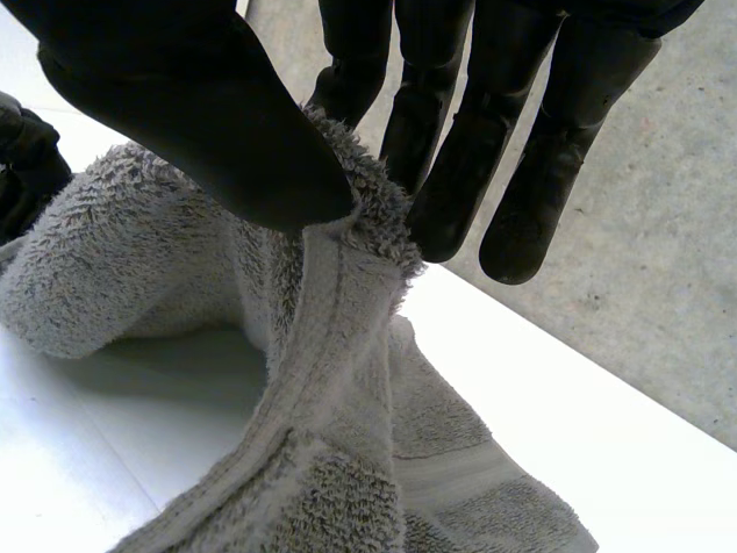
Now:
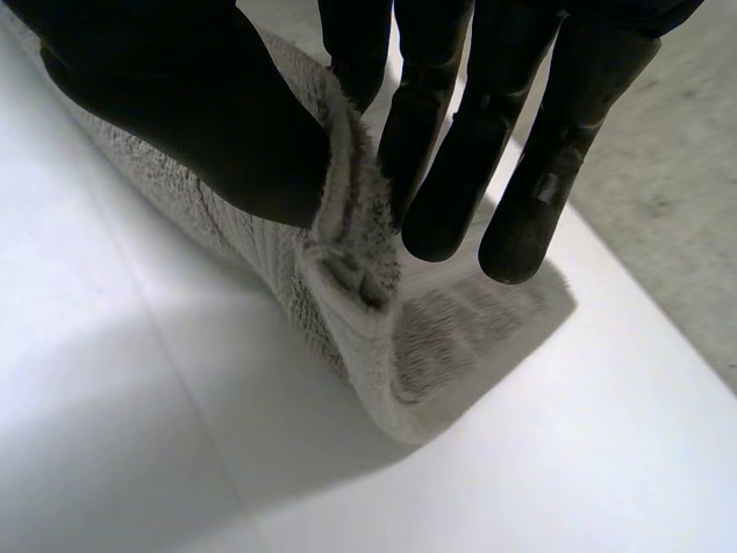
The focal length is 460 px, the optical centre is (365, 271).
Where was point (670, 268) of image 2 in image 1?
[626, 349]
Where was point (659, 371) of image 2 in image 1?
[655, 451]
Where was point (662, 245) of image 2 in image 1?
[611, 331]
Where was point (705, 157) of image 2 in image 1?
[612, 253]
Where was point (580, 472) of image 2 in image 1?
out of view
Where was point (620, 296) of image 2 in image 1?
[594, 390]
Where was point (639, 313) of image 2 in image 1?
[617, 399]
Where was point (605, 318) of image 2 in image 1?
[589, 419]
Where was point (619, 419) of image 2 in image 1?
[638, 518]
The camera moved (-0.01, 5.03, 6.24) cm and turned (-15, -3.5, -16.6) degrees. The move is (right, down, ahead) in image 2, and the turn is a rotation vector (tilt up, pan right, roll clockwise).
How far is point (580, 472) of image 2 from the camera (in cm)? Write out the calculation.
Match in image 1: out of view, so can't triangulate
Depth ≈ 32.7 cm
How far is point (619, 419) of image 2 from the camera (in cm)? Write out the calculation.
Match in image 1: (638, 518)
Lens distortion: small
Corrected for the turn = (638, 518) rotated by (15, 3.5, 16.6) degrees = (583, 449)
Disparity in x = 583 - 619 = -36 px
Pixels from centre = 583 - 365 = 218 px
Depth = (focal length * move right - pixels from centre * move ahead) / disparity = (460 * (-0.01) - 218 * 6.24) / (-36) = (-4.6 - 1360.32) / (-36) = -1364.92 / (-36) = 37.9 cm
